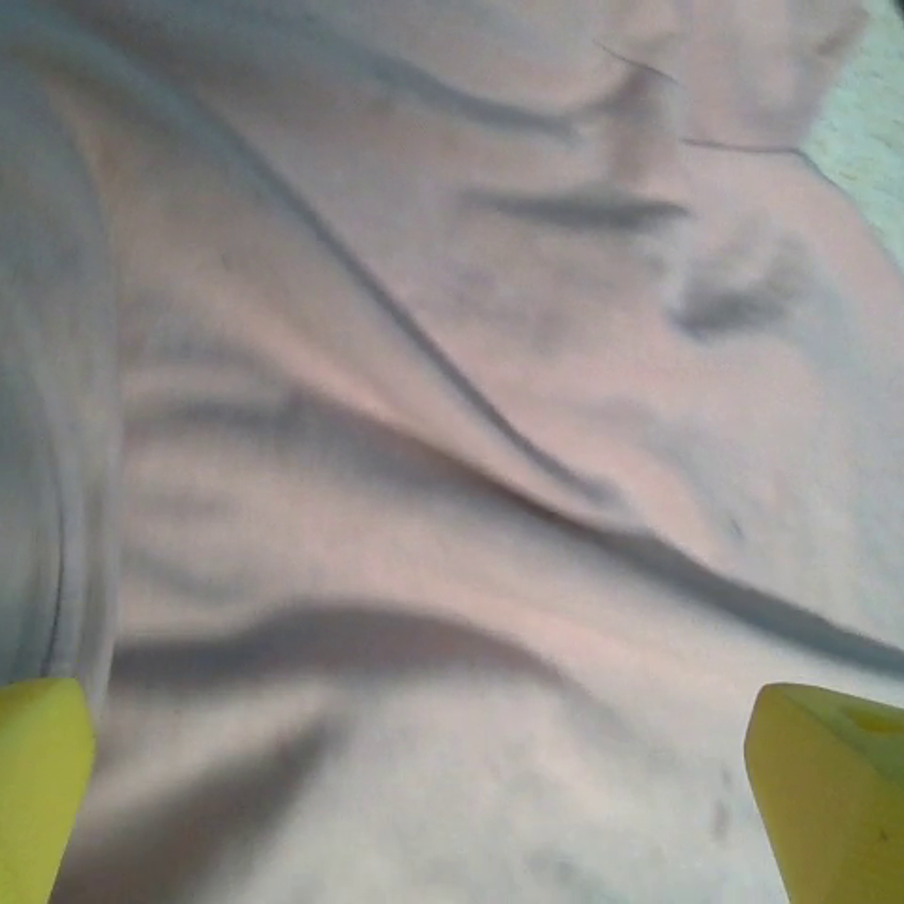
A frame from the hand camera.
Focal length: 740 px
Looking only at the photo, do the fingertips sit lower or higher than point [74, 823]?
higher

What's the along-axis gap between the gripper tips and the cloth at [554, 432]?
10.6 centimeters

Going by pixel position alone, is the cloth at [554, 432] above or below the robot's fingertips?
above

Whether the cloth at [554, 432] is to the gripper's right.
yes

